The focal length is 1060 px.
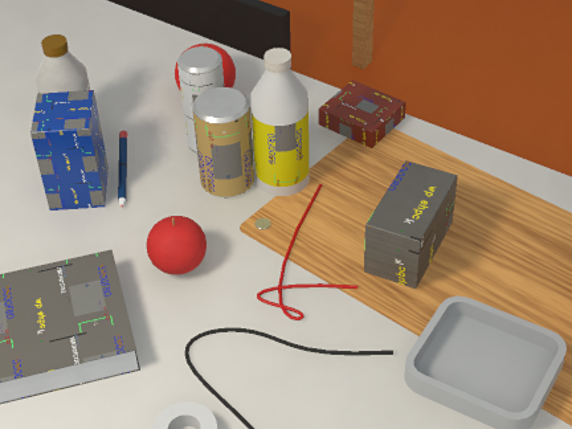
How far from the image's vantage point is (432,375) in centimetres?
106.7

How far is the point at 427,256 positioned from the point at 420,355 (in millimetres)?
129

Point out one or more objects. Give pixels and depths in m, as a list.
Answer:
- can [224, 142]: 1.210 m
- box [409, 224]: 1.125 m
- pen [122, 168]: 1.304 m

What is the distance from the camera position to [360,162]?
4.312 ft

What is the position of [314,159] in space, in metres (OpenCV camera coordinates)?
(0.036, -0.069, 1.322)

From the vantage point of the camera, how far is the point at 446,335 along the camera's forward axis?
3.622 ft

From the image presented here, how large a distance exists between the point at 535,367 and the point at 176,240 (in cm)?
39.8

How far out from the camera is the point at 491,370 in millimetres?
1070

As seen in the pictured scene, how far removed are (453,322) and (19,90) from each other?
69.5 centimetres

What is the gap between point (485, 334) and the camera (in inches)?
43.46

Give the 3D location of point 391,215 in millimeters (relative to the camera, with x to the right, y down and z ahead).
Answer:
(113, 1, 1136)

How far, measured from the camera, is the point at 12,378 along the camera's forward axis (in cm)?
104.1

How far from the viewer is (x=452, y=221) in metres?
1.228

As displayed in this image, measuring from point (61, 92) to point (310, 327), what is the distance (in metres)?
0.423

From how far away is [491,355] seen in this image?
108.3 cm
